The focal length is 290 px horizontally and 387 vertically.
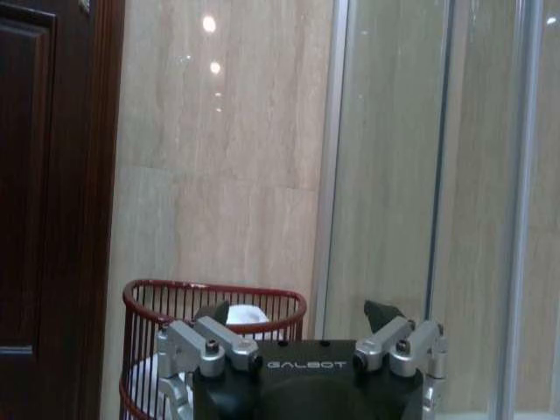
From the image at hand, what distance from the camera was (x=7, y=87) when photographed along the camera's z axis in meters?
0.696

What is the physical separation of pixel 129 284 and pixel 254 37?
537 millimetres

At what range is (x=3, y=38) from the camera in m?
0.691

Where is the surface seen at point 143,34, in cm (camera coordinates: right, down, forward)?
(-32.8, -32.1, 66.1)

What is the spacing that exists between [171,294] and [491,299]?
0.628 m

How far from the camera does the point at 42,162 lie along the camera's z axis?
0.717 metres

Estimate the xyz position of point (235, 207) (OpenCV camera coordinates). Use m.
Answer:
(-0.119, -0.015, 0.717)

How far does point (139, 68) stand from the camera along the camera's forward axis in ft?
2.169

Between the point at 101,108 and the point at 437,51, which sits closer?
the point at 437,51

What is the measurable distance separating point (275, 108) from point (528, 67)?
515 millimetres

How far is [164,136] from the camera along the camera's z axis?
677 millimetres

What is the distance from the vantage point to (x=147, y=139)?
2.194 ft

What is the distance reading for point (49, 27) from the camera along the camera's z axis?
0.709 m

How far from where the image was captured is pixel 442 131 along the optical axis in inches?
15.76

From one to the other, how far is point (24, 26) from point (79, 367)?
64.0 centimetres

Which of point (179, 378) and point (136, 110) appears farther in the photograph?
point (136, 110)
